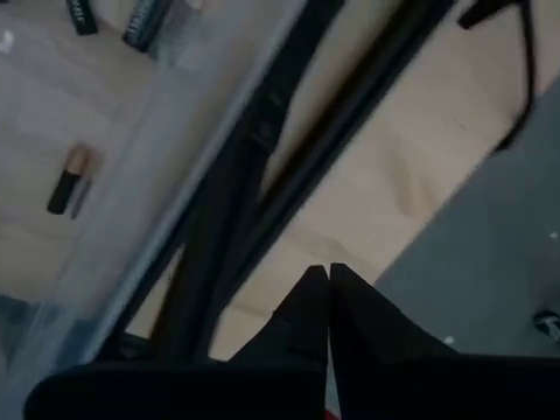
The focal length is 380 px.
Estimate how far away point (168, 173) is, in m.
0.24
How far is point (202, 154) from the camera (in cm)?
23.5
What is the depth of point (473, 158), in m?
0.28
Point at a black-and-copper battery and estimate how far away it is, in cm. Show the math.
Pixel: (78, 159)
Opposite edges: (55, 213), (84, 146)
Apparent size = sqrt((84 - 55)**2 + (213 - 146)**2) = 73 px
True size ~ 4.4 cm
Distance = focal length * true size / apparent size = 380 * 4.4 / 73 = 22.9 cm
